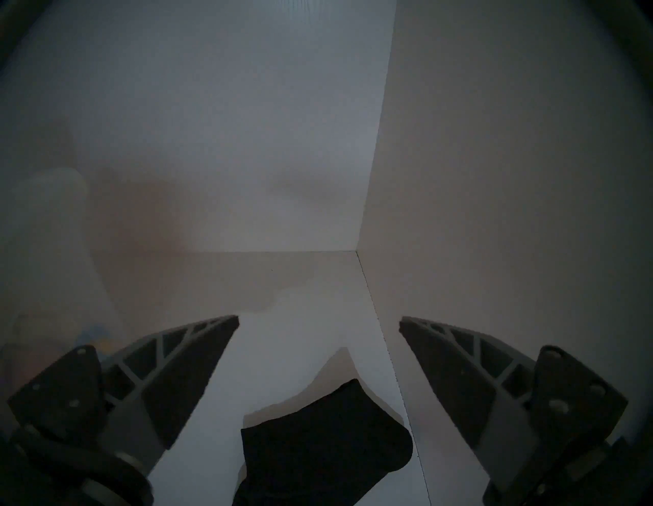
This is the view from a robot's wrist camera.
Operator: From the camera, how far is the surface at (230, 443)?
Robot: Close to 0.230 meters.
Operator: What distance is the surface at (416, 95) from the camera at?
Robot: 0.247 meters from the camera.
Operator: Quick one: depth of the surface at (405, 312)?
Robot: It's roughly 0.294 meters from the lens.
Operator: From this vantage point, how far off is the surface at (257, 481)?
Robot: Roughly 0.205 meters from the viewpoint.
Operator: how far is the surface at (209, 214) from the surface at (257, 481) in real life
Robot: The distance is about 0.378 meters.
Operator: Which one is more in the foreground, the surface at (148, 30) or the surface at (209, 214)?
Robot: The surface at (148, 30).
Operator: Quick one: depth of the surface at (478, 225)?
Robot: The surface at (478, 225) sits about 0.177 meters away.
